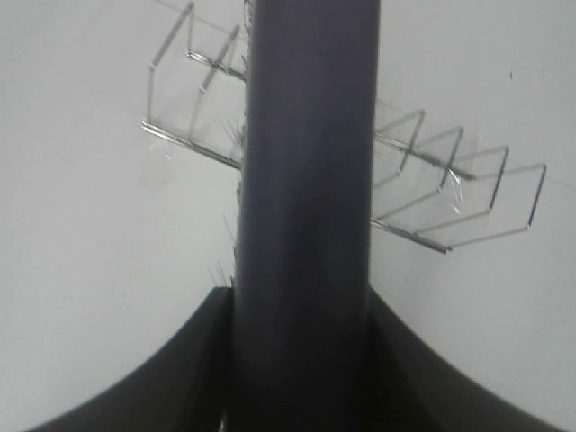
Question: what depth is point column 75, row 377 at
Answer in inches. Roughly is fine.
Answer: About 13 inches

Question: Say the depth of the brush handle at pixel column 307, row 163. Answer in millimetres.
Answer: About 95 millimetres

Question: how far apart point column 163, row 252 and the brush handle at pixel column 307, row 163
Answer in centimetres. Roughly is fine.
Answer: About 30 centimetres

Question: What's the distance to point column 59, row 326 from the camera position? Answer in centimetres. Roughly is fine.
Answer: About 34 centimetres

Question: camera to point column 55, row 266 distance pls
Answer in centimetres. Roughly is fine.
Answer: About 34 centimetres

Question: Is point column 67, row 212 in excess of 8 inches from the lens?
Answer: Yes

